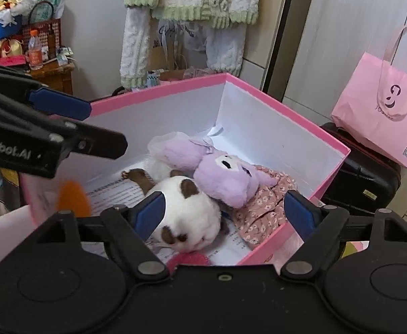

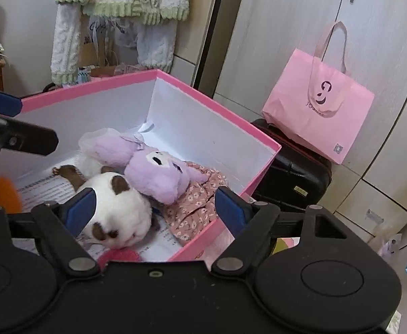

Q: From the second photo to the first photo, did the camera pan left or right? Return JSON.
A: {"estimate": "left"}
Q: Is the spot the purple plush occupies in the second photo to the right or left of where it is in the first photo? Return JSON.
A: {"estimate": "left"}
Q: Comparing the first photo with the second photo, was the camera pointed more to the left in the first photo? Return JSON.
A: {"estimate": "yes"}
